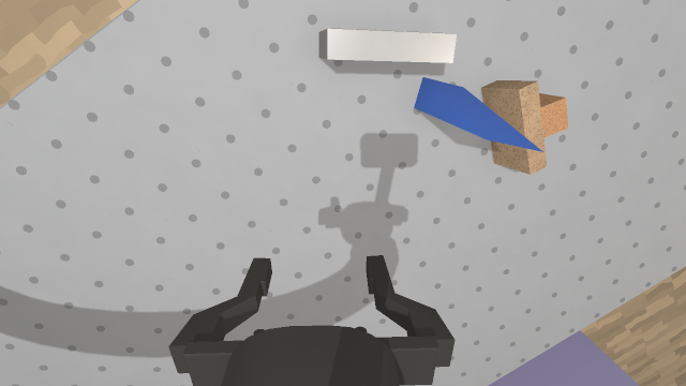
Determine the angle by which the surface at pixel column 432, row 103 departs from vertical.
Approx. 0°.

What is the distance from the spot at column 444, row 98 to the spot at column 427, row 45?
Approx. 0.065 m.

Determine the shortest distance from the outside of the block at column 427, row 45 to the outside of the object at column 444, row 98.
Approx. 0.021 m.

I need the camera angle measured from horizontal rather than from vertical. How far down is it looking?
Approx. 66°.

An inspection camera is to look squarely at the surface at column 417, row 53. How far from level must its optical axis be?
Approx. 90°.

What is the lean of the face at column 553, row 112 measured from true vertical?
Approx. 90°.

